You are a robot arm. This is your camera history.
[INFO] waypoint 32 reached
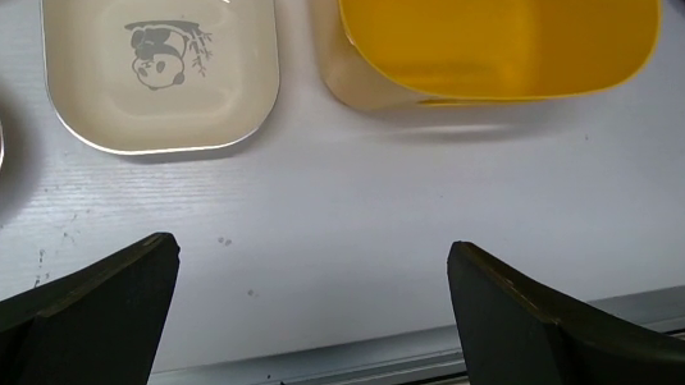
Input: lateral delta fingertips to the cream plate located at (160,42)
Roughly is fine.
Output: Left 0.11 meters.
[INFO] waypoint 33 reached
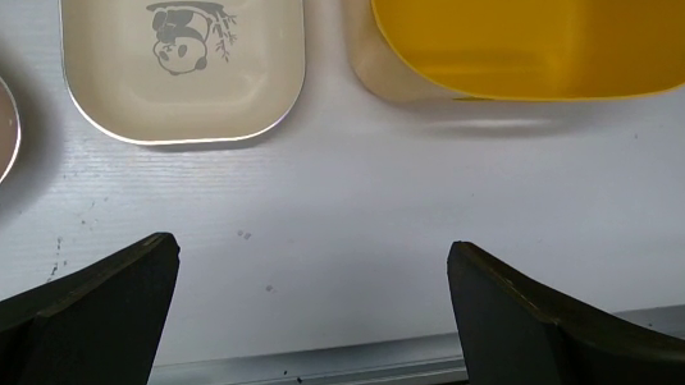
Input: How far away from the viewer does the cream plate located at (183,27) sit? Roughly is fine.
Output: Roughly 0.33 meters.
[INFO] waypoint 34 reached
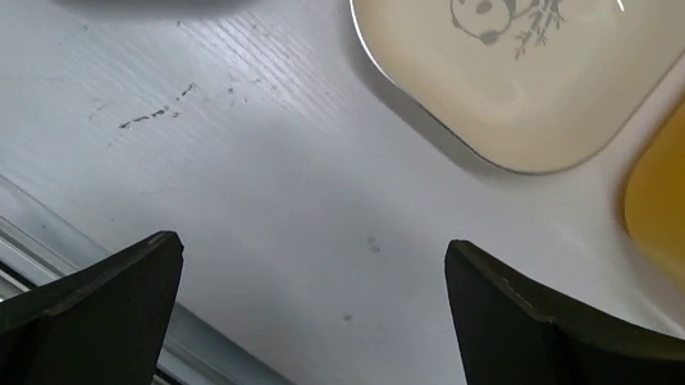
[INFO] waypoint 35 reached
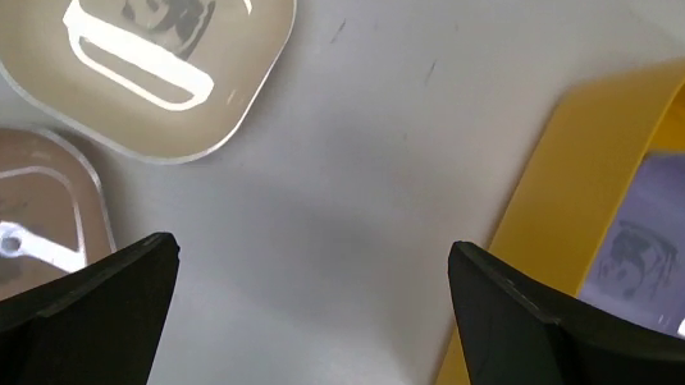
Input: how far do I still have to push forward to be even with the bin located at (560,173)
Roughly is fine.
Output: Roughly 0.11 meters.
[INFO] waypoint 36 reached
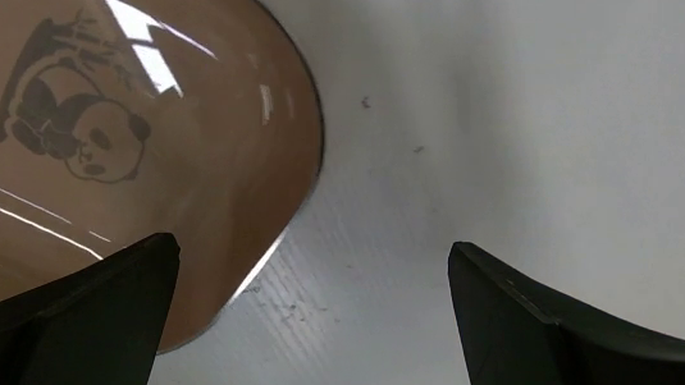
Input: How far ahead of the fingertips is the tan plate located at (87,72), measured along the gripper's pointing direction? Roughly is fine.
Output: Roughly 0.05 meters.
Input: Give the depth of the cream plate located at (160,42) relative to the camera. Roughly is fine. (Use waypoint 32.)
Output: Roughly 0.35 meters.
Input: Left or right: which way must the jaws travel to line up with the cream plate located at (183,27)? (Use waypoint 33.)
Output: Left.
